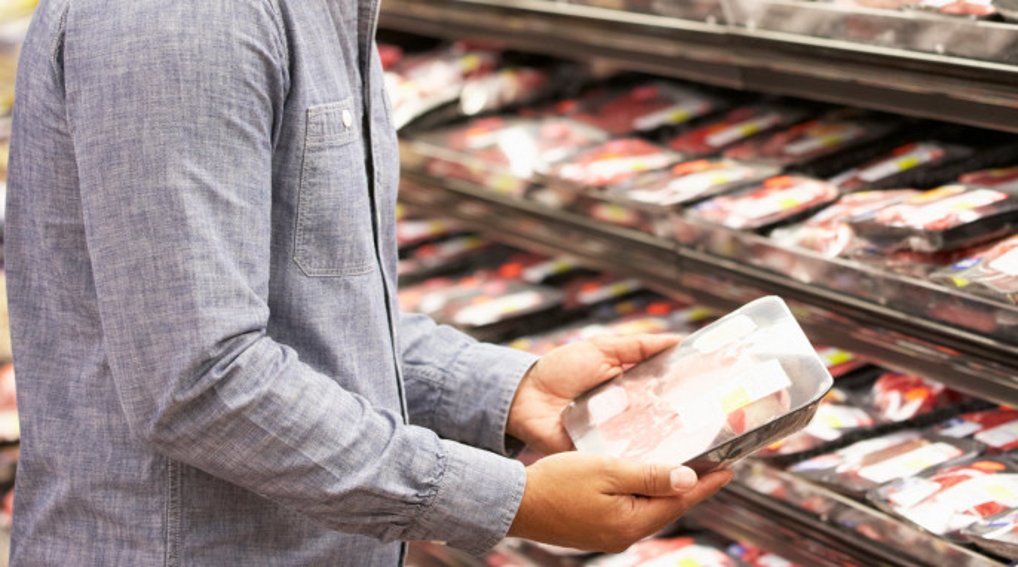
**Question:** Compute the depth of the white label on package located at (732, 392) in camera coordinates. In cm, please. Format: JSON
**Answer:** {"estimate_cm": 143.1}

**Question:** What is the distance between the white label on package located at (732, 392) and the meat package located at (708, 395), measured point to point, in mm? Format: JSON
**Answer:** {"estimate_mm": 26}

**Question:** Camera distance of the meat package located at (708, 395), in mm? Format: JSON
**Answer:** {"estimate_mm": 1450}

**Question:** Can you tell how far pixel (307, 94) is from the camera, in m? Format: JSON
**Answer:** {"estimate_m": 1.303}

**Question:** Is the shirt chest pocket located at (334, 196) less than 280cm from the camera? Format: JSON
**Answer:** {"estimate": true}

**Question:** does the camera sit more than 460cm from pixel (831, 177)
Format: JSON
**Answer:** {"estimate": false}

